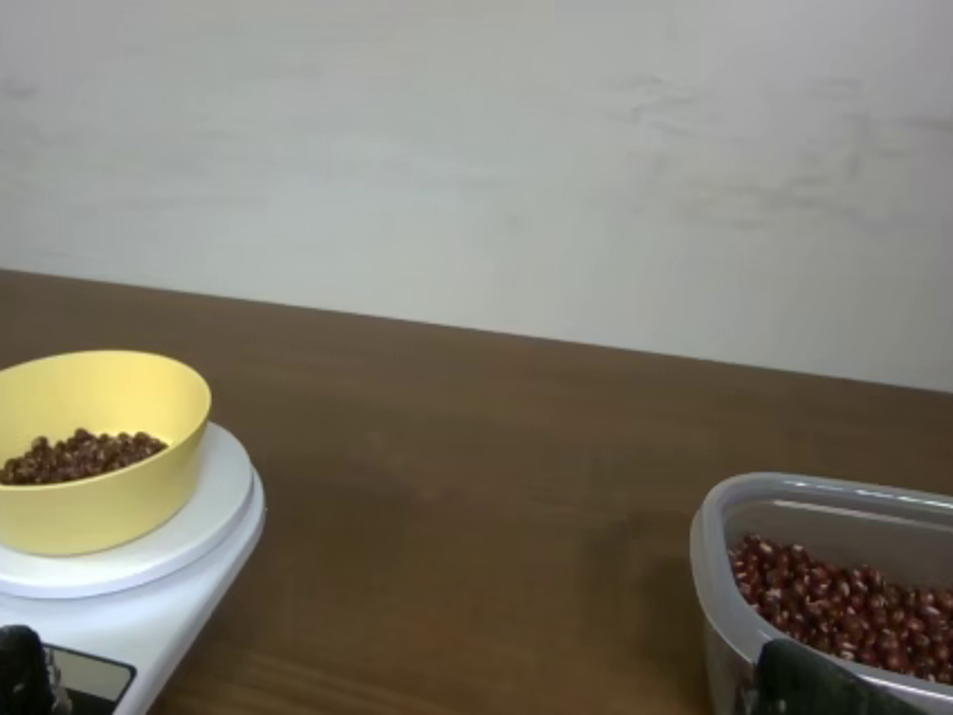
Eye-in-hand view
how far r the fingers from the pale yellow bowl seen at (x=109, y=392)
Roughly is fine.
Answer:
32 cm
Check whether the white scale seen at (x=120, y=603) lies right of the TCP. True or false?
Answer:
False
What forward distance along the tool axis separates the fingertips from the white scale seen at (x=120, y=603)? Roughly is fine.
Answer:
17 cm
